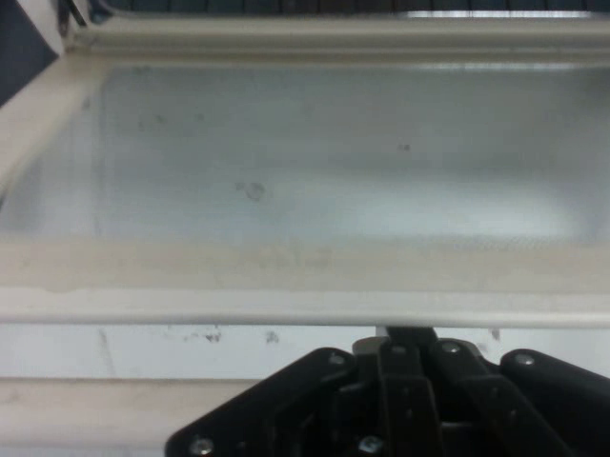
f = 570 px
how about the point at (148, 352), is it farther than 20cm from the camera yes
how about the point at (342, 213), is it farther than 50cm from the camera no
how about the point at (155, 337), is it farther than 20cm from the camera yes
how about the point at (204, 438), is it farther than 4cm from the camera yes
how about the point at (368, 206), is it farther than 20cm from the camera yes
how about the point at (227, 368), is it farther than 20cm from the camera yes
